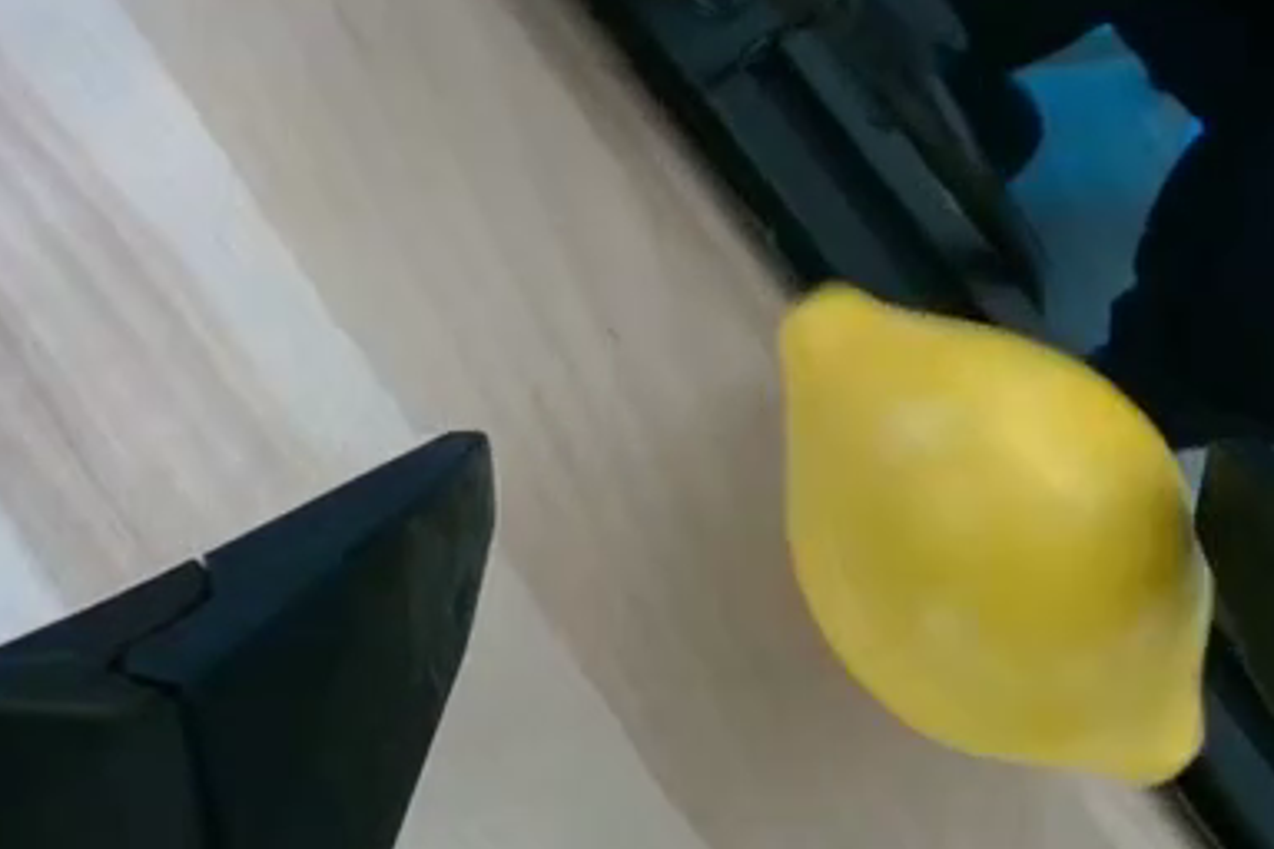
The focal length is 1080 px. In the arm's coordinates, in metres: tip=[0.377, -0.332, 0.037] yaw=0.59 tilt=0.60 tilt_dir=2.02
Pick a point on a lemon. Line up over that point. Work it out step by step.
Lemon: at (1000, 519)
Spot straight below the gripper: (806, 492)
Error right in the image ≈ 0.018 m
Error up in the image ≈ -0.004 m
Image right, in the arm's axes = (cos(yaw), sin(yaw)) = (cos(0.59), sin(0.59)) = (0.831, 0.556)
Image up, in the arm's axes = (-sin(yaw), cos(yaw)) = (-0.556, 0.831)
Move = error right × image right + error up × image up = 0.018 × (0.831, 0.556) + (-0.004) × (-0.556, 0.831) = (0.017, 0.007) m
Target = tip + move = (0.377, -0.332) + (0.017, 0.007) = (0.394, -0.325) m
Distance to move = √(0.017² + 0.007²) = 0.018 m
Lined up to begin with (within 0.02 m)? 0.018 < 0.02, so yes
